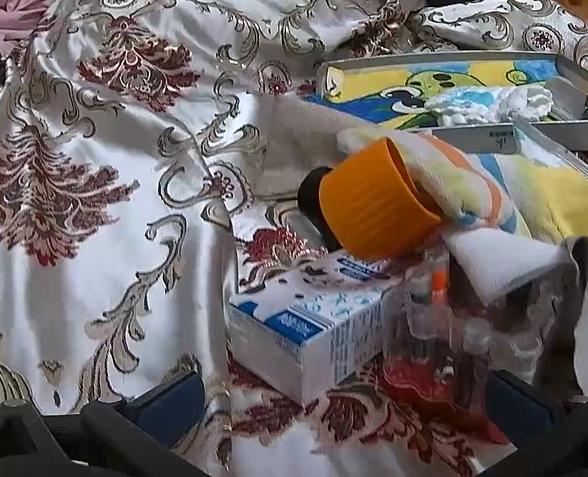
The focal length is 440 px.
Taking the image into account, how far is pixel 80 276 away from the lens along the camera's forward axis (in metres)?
0.246

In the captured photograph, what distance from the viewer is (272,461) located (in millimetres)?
161

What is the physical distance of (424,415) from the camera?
7.35 inches

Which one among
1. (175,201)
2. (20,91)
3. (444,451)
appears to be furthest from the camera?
(20,91)

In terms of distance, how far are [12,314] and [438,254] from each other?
0.234 metres

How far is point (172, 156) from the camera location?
0.362 metres

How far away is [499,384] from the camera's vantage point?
0.113 meters

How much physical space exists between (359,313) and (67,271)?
0.180m

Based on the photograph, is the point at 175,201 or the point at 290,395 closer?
the point at 290,395

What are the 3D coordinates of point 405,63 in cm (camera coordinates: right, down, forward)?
(15.4, -25.6, 58.1)

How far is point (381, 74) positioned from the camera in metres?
0.580

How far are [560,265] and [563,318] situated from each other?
2.6 centimetres

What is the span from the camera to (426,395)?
19.1 centimetres

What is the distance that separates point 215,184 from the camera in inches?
12.54

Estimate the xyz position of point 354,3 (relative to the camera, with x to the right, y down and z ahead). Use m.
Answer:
(0.091, -0.394, 0.647)

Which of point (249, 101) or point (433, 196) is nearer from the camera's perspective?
point (433, 196)

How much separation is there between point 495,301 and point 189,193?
0.741 ft

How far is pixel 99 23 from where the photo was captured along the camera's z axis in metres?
0.521

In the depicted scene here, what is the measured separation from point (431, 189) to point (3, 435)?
0.199 meters

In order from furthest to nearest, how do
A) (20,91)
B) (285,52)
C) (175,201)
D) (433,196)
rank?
1. (285,52)
2. (20,91)
3. (175,201)
4. (433,196)

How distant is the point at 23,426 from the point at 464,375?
173mm

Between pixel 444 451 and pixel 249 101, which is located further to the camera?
pixel 249 101

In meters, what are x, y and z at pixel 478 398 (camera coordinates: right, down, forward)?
(0.083, 0.073, 0.176)
